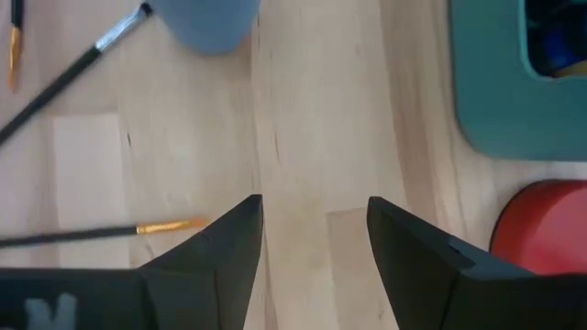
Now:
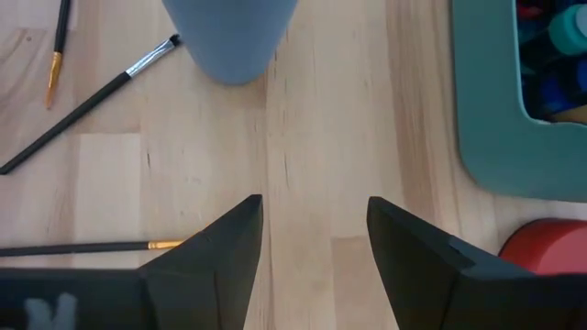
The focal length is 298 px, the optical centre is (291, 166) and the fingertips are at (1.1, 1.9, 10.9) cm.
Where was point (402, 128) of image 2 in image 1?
[397, 94]
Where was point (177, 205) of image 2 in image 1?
[163, 188]
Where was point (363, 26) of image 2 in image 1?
out of view
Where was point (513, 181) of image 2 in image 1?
[513, 142]
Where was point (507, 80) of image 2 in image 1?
[511, 35]
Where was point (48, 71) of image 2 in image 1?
[7, 49]
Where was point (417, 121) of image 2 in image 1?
[413, 85]
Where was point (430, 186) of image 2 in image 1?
[427, 153]
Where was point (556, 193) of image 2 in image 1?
[557, 154]
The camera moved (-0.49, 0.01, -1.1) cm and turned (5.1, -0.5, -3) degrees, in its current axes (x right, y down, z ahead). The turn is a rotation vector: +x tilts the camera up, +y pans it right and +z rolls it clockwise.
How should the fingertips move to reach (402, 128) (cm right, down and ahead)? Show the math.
In image 1: (397, 94)
Lens distortion: small
Without the rotation = (397, 94) rotated by (-5.1, 0.5, 3) degrees = (401, 127)
Shift in x = 401 - 402 = -1 px, too small to triangulate
Estimated depth ~ 25.4 cm
Right of the camera = (x - centre x) * depth / focal length = (402 - 291) * 25.4 / 298 = 9.5 cm
Down from the camera = (y - centre y) * depth / focal length = (128 - 166) * 25.4 / 298 = -3.2 cm
From the fingertips = (right, down, depth) - fingertips = (9.5, -3.2, 25.4) - (1.1, 1.9, 10.9) = (8.4, -5.1, 14.5) cm
Would the fingertips close on that exact spot? no
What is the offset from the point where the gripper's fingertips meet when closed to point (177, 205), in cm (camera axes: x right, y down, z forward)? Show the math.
In image 1: (163, 188)
Lens distortion: small
Without the rotation = (163, 188) rotated by (-5.1, 0.5, 3) degrees = (163, 208)
Shift in x = 163 - 177 = -14 px
Pixels from centre = 163 - 291 = -128 px
Depth = (focal length * move right - pixels from centre * move ahead) / shift = (298 * (-0.49) - (-128) * (-1.1)) / (-14) = (-146.02 - 140.8) / (-14) = -286.82 / (-14) = 20.5 cm
Right of the camera = (x - centre x) * depth / focal length = (177 - 291) * 20.5 / 298 = -7.8 cm
Down from the camera = (y - centre y) * depth / focal length = (205 - 166) * 20.5 / 298 = 2.7 cm
From the fingertips = (right, down, depth) - fingertips = (-7.8, 2.7, 20.5) - (1.1, 1.9, 10.9) = (-8.9, 0.8, 9.6) cm
Would the fingertips close on that exact spot? no
